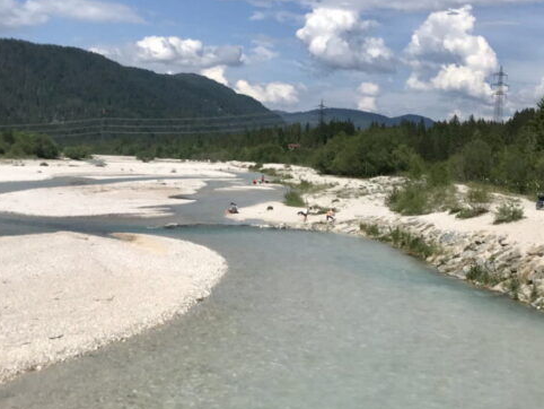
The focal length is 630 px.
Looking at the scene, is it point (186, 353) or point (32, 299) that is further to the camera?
point (32, 299)

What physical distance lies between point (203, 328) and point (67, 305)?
16.5 ft

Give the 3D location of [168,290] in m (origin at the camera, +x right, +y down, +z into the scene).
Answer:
(-4.11, 3.51, 25.27)

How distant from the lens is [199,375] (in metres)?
16.5

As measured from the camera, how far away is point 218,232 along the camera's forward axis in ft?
151

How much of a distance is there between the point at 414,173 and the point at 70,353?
5508 centimetres

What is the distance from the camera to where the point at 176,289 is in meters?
25.5

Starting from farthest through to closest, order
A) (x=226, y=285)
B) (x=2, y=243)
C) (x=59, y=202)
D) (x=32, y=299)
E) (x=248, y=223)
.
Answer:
1. (x=59, y=202)
2. (x=248, y=223)
3. (x=2, y=243)
4. (x=226, y=285)
5. (x=32, y=299)

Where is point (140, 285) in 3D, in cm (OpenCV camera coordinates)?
(-535, 336, 2588)

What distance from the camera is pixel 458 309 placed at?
81.8ft

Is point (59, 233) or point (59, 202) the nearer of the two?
point (59, 233)

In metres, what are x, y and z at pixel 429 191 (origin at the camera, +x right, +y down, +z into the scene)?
(14.02, -1.03, 55.73)

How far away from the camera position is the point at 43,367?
16.7 metres

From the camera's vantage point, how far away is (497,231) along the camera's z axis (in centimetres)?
3713

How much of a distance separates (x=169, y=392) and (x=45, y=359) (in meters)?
4.05

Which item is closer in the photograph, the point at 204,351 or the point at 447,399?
the point at 447,399

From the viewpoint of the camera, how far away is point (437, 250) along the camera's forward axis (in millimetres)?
38004

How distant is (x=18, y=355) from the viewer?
1716 centimetres

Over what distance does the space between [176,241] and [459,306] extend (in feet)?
64.7

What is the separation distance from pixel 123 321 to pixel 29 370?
15.2 feet

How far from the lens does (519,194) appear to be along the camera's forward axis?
63.9 metres

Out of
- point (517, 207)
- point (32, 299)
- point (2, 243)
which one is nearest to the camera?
point (32, 299)

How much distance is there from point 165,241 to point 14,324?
64.9 feet
